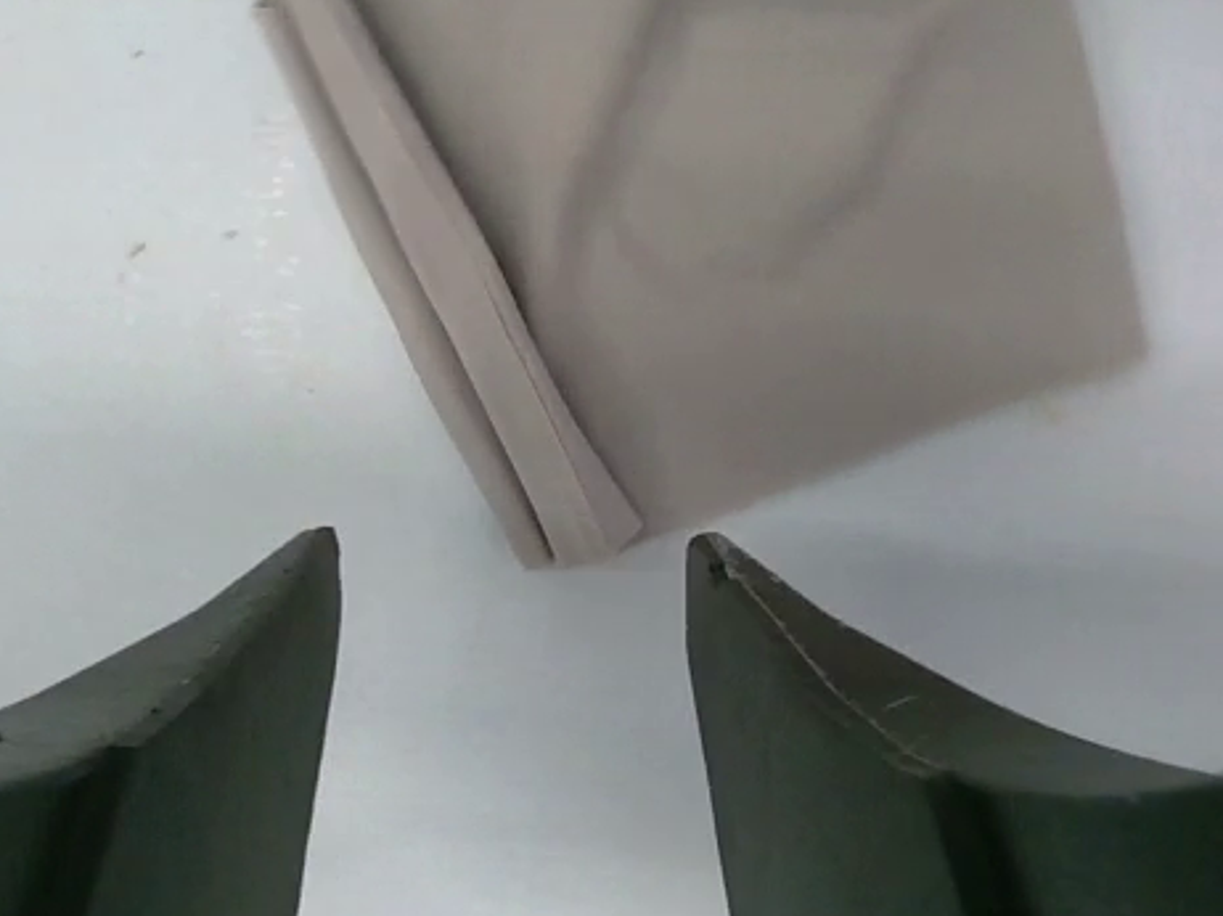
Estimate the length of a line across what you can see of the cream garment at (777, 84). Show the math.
Physical size ≈ 14.6 cm
Edge pixels: (342, 209), (1067, 1)
Size in pixels = sqrt((1067 - 342)^2 + (209 - 1)^2) = 754 px
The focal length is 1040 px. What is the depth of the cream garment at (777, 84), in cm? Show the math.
Depth = focal length * physical size / size in pixels = 1040 * 14.6 / 754 = 20.1 cm
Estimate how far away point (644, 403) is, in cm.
21.0
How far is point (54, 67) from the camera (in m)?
0.21
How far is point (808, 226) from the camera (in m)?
0.20
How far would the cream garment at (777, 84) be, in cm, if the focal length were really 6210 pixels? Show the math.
Depth = focal length * physical size / size in pixels = 6210 * 14.6 / 754 = 120.2 cm
